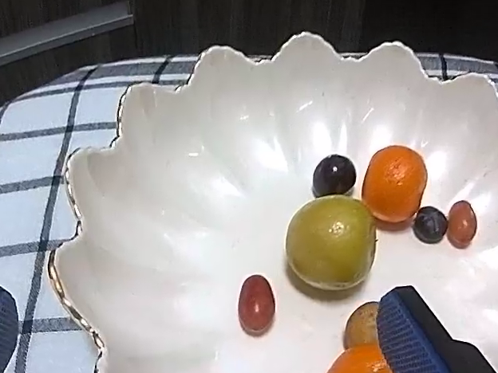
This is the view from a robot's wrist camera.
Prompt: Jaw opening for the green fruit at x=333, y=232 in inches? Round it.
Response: Probably around 2 inches.

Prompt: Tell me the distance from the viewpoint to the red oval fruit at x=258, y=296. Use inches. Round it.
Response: Roughly 9 inches from the viewpoint.

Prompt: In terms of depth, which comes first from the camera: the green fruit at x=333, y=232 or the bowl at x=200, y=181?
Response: I'd say the green fruit.

